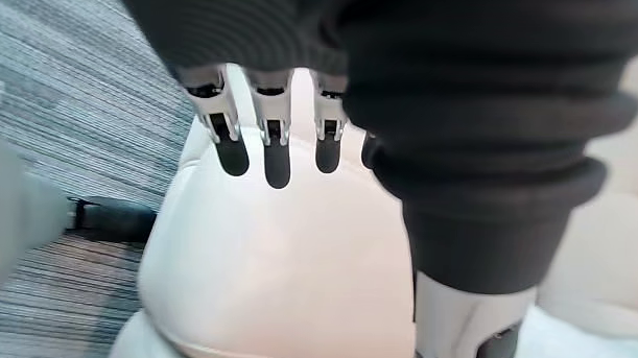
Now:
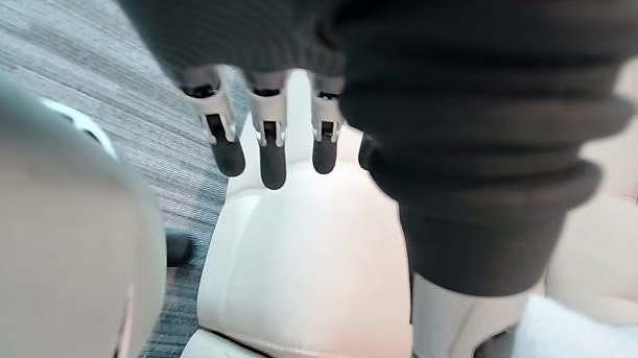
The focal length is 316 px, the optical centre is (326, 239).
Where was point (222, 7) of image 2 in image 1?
on the gripper
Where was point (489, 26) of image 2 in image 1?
on the gripper
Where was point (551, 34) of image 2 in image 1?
on the gripper
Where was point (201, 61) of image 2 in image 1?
on the gripper
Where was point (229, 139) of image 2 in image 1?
on the gripper
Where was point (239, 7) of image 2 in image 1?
on the gripper
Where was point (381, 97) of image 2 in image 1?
on the gripper
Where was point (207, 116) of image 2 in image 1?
on the gripper
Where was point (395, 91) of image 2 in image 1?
on the gripper
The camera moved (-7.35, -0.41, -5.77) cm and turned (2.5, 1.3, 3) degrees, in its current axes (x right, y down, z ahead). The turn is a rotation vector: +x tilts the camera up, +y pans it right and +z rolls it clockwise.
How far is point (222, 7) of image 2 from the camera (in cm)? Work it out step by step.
Match in image 1: it moves with the camera, so can't triangulate
Depth ~ 5.8 cm
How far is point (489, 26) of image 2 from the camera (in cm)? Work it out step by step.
Match in image 1: it moves with the camera, so can't triangulate
Depth ~ 4.4 cm
